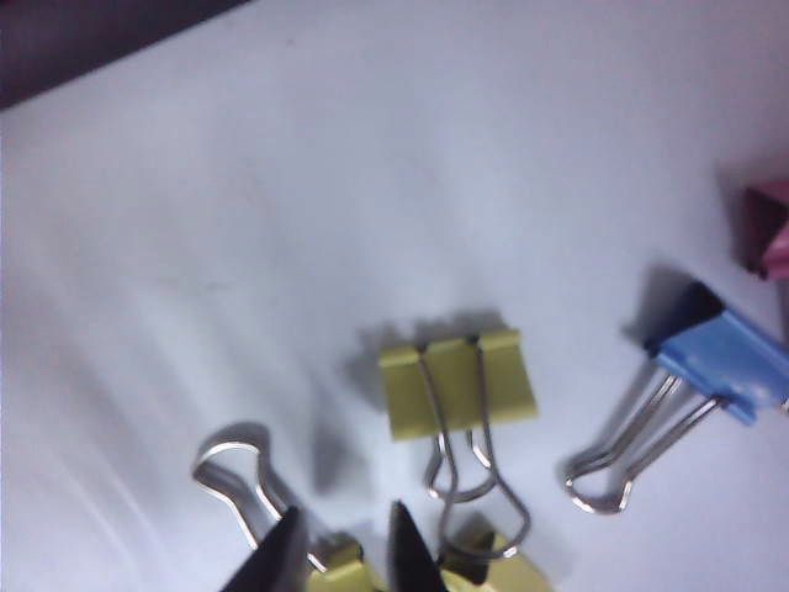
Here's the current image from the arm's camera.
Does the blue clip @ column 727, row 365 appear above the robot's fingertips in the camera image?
Yes
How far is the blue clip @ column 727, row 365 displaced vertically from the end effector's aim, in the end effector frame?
22 mm up
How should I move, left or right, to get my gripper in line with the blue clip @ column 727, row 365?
Right
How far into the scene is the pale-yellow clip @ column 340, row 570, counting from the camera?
110 mm
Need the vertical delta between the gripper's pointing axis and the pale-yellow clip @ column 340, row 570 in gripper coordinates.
21 mm down
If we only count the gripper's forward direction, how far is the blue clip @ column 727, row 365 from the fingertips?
15 mm
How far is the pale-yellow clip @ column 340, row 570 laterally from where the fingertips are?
3 mm to the left
